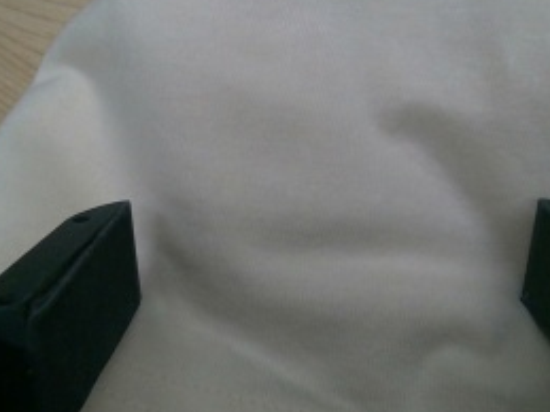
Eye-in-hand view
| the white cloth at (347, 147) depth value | 10.0 centimeters |
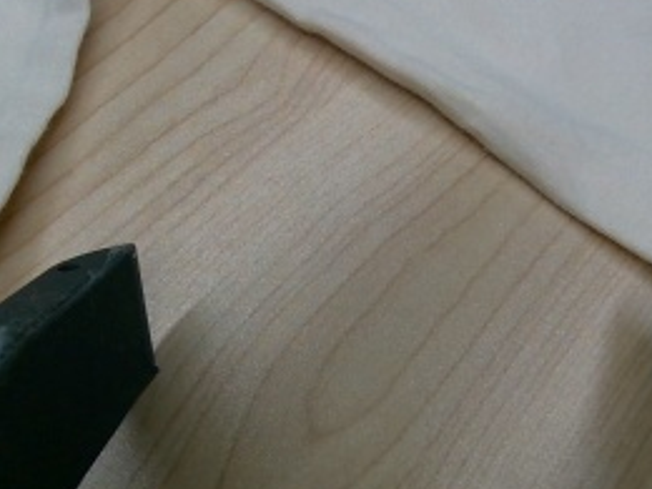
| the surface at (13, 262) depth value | 11.0 centimeters |
